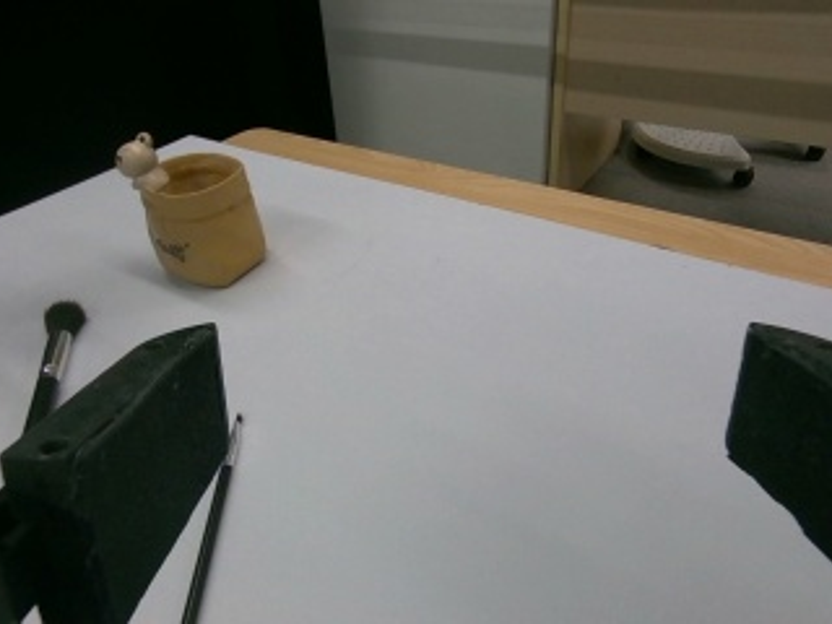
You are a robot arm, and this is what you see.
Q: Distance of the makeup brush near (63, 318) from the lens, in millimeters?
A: 383mm
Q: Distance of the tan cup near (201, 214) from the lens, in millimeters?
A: 383mm
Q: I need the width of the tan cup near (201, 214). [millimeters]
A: 77mm
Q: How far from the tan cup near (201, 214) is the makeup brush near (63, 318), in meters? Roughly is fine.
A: 0.12m
